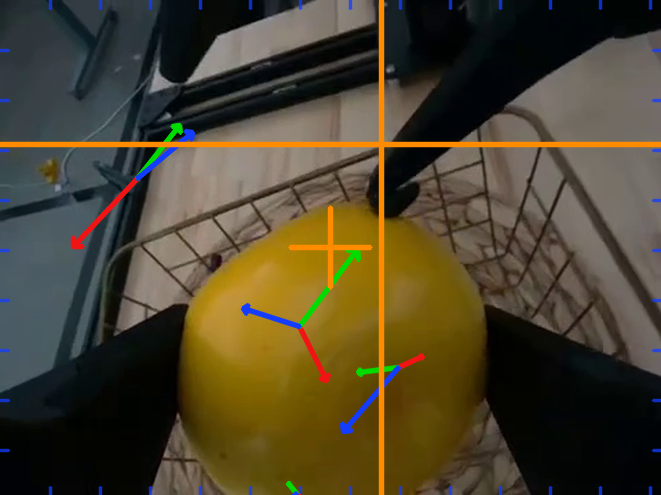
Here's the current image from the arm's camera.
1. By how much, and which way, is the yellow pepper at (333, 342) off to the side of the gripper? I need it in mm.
3 mm to the left
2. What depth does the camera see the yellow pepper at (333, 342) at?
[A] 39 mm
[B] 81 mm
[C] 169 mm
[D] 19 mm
B
